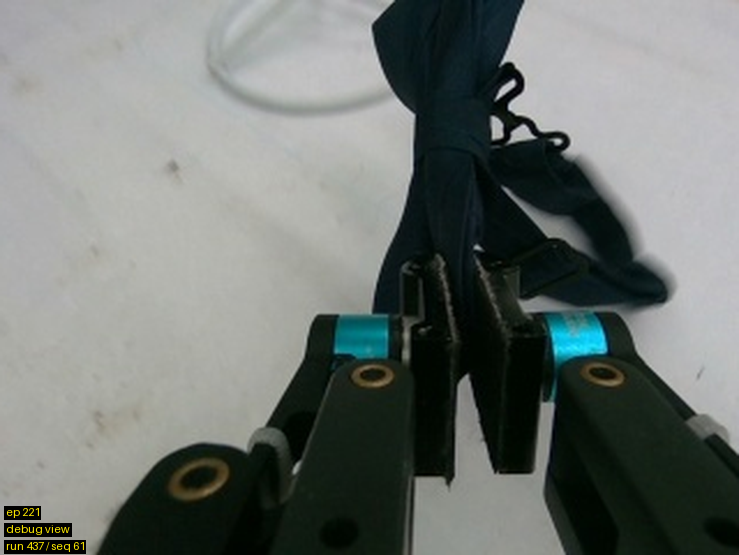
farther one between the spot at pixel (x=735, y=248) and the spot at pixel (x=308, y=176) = spot at pixel (x=308, y=176)
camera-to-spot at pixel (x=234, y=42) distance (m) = 0.28
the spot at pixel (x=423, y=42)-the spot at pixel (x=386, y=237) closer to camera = spot at pixel (x=423, y=42)
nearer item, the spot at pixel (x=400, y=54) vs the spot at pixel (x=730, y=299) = spot at pixel (x=400, y=54)
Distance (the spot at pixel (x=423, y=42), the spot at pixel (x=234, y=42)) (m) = 0.20
